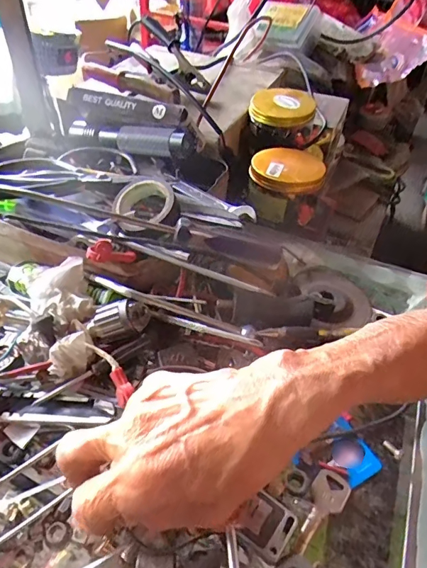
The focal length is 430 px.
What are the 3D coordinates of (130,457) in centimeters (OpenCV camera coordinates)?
(-4.0, 8.2, 20.3)

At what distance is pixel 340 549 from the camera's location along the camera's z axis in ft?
0.856

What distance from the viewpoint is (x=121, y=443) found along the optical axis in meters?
0.210

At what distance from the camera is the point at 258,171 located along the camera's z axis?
476 mm

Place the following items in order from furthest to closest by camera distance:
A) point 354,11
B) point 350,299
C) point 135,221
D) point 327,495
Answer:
point 354,11
point 350,299
point 135,221
point 327,495

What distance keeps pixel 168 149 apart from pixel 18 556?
355mm

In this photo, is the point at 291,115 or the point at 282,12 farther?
the point at 282,12

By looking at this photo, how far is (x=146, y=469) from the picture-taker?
0.196m

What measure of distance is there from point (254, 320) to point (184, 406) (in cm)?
14.8

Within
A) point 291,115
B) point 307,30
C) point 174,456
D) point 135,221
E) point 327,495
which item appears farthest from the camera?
point 307,30

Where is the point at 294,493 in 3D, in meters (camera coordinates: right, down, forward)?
(0.052, 0.136, 0.275)

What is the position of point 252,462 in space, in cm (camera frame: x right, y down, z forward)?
(1.9, 8.5, 20.4)

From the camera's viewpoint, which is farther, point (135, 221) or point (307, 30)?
point (307, 30)

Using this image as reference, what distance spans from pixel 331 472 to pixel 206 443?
0.430 ft

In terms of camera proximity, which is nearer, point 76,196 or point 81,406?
point 81,406

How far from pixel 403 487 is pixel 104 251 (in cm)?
27.4

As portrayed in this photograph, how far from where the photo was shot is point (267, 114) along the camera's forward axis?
20.74 inches

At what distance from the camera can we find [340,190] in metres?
0.769

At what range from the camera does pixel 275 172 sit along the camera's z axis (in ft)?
1.528

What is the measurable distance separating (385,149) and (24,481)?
865 mm

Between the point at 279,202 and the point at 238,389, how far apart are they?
11.37 inches

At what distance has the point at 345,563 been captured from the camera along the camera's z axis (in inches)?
10.07

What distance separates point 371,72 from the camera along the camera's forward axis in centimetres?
88.9
